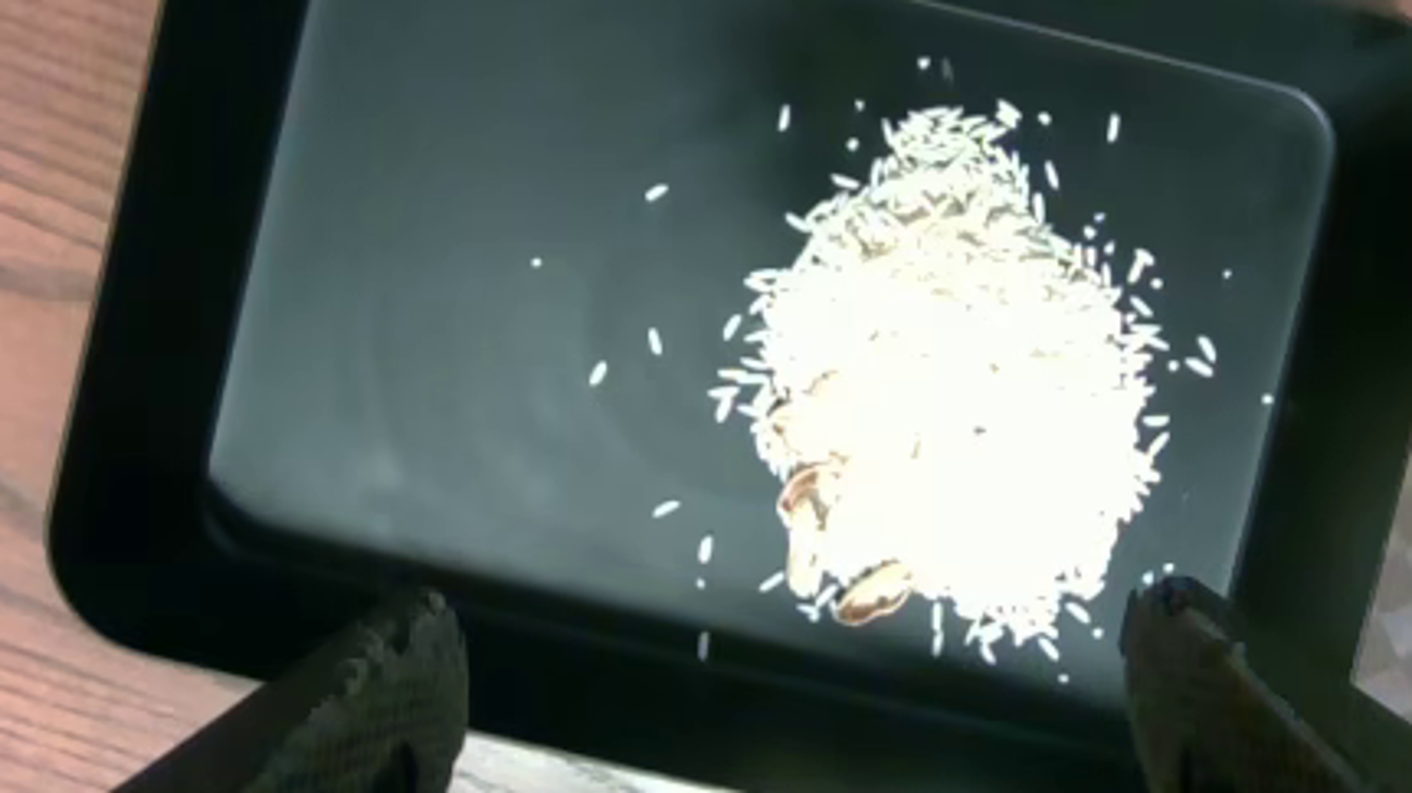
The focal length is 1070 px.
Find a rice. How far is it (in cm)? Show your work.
Position in the image: (948, 362)
Opposite edges: (814, 206), (1064, 599)
Size in the image = √((1064 - 814)² + (599 - 206)²) = 466 px
True size ≈ 11.2 cm
Depth = focal length × true size / size in the image = 1070 × 11.2 / 466 = 25.7 cm
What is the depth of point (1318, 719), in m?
0.07
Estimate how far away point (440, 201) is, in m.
0.25
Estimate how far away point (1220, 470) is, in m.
0.26
